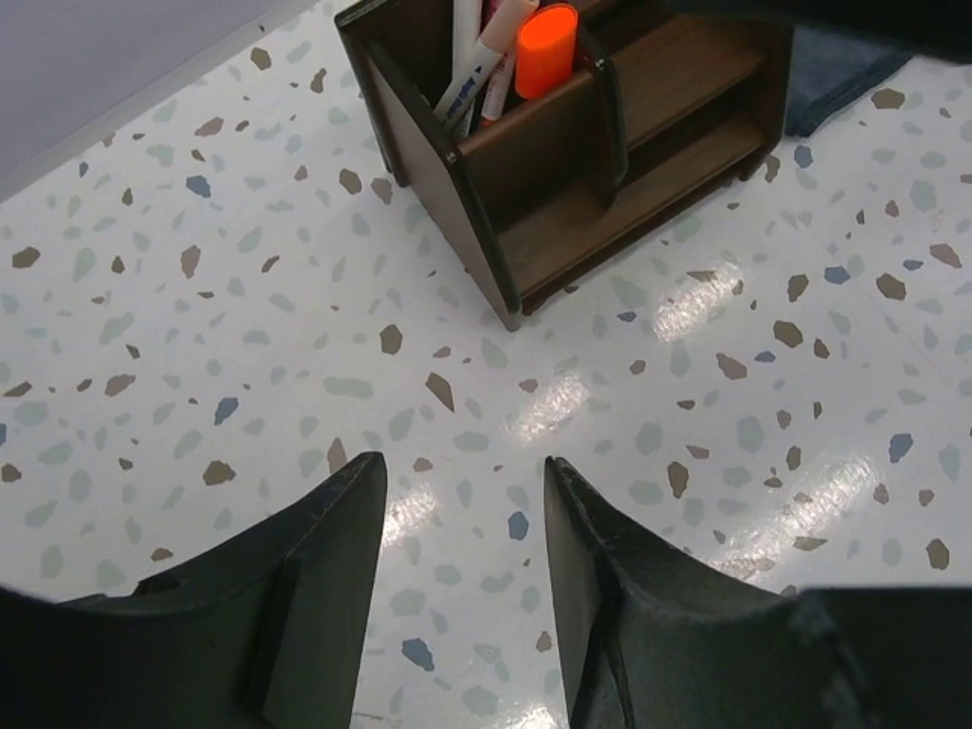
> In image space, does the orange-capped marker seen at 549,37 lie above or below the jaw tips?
above
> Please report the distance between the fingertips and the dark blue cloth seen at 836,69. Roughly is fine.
roughly 39 cm
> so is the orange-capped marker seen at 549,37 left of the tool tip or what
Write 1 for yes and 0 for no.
0
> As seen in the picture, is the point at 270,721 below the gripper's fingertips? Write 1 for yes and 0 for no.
1
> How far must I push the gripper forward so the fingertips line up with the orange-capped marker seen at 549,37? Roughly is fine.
roughly 17 cm
